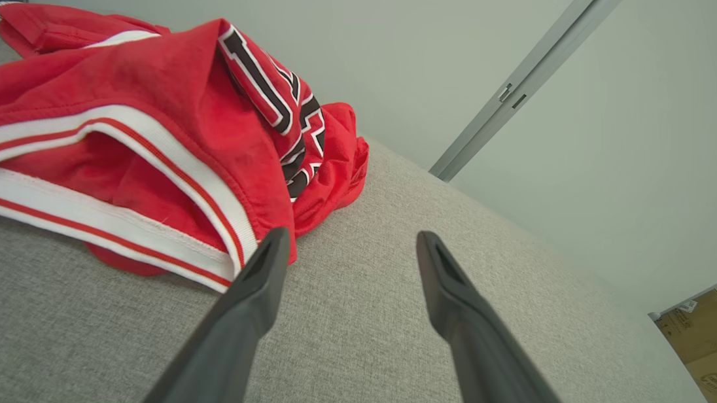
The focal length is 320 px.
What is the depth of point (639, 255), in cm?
78.4
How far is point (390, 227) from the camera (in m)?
0.301
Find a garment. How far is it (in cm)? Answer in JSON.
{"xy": [122, 116], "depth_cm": 14.1}
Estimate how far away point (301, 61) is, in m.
0.591
